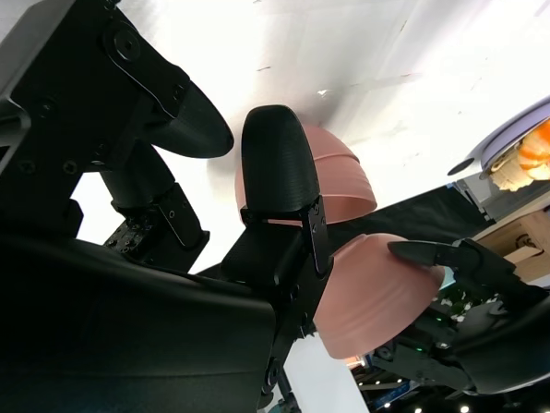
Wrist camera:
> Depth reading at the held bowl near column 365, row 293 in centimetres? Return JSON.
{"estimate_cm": 29.0}
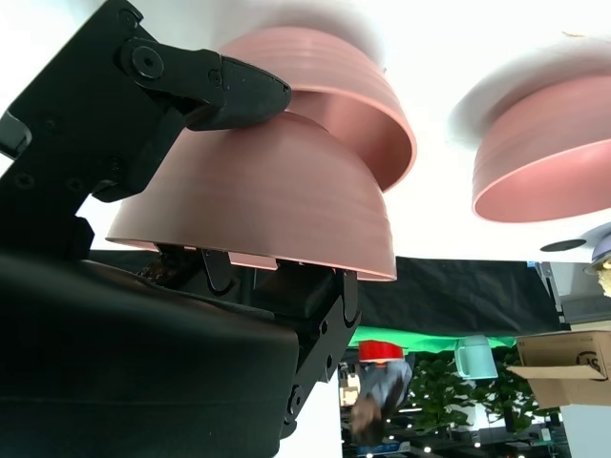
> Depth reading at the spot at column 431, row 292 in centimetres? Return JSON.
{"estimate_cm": 78.5}
